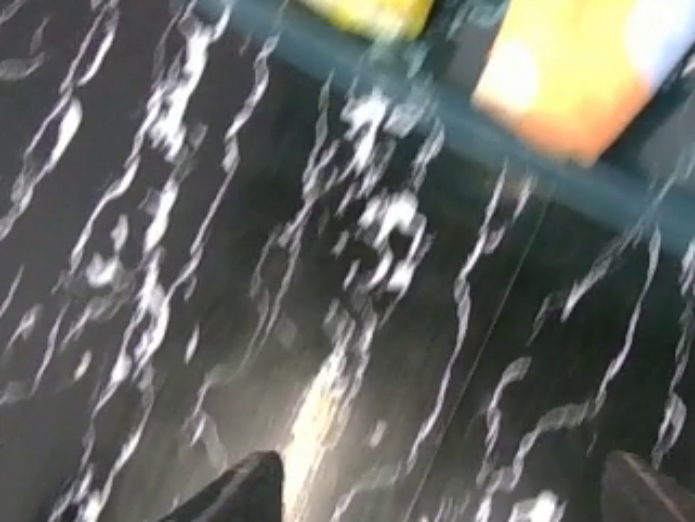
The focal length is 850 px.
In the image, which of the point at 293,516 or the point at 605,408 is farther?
the point at 293,516

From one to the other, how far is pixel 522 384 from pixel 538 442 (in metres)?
0.027

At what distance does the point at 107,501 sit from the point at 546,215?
0.826ft

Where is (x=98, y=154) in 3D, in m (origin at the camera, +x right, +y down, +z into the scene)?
(-0.125, -0.052, 0.456)

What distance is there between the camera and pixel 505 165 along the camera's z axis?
39.3cm

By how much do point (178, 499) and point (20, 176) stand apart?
18.8cm

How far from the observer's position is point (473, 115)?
344 mm

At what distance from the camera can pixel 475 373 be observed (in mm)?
379

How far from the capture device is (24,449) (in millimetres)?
437

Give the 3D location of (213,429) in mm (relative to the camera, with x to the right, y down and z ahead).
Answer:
(-64, 81, 410)

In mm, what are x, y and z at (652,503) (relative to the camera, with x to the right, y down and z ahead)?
(43, 34, 113)

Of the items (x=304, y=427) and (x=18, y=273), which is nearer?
(x=304, y=427)

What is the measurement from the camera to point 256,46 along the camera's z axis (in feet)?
1.452

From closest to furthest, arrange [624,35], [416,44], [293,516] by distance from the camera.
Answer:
[624,35] < [293,516] < [416,44]

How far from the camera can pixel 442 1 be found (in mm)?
418

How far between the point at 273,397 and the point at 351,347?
1.75 inches

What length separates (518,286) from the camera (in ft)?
1.250

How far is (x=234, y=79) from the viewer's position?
1.451 feet

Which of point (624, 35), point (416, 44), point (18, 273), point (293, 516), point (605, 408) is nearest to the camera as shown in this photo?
point (624, 35)

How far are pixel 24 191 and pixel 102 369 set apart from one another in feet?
0.341

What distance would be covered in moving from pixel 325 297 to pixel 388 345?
0.126 feet

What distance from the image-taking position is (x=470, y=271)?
15.30 inches

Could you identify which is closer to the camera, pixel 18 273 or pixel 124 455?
pixel 124 455
